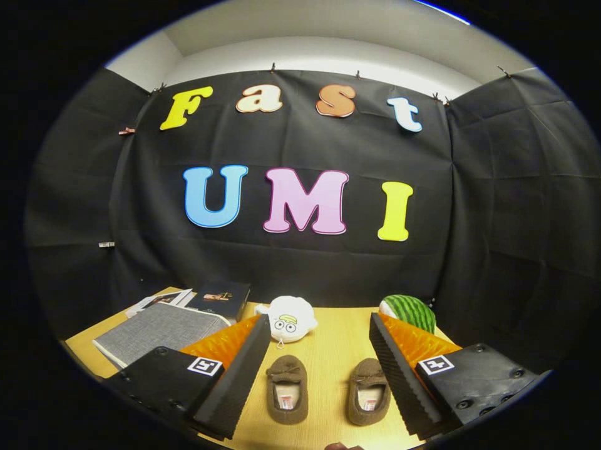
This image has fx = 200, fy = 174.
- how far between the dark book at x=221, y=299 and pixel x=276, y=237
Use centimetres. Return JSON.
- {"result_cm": 40.8}
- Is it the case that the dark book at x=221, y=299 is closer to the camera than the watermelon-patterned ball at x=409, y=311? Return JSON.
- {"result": false}
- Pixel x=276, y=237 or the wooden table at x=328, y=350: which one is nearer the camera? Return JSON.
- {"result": "wooden table at x=328, y=350"}
